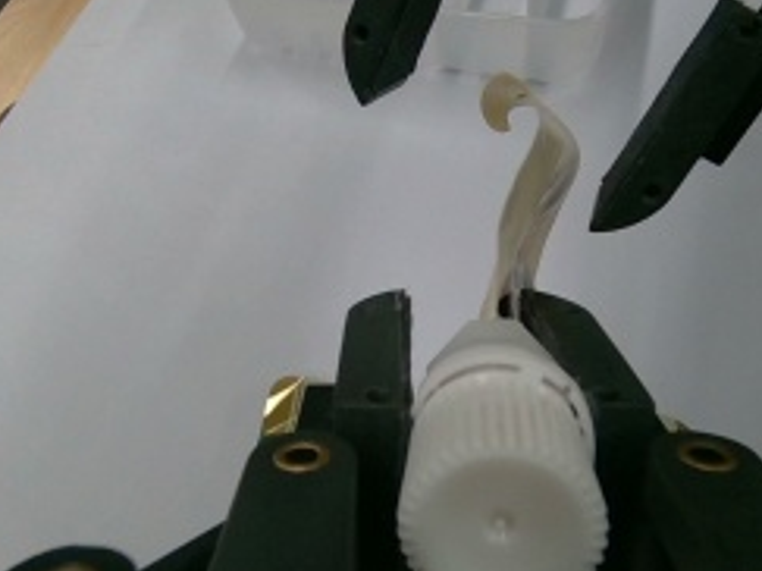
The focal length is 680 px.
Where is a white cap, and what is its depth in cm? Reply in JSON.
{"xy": [500, 512], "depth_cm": 7.0}
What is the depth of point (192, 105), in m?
0.402
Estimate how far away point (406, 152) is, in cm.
36.7
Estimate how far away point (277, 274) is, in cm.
33.9
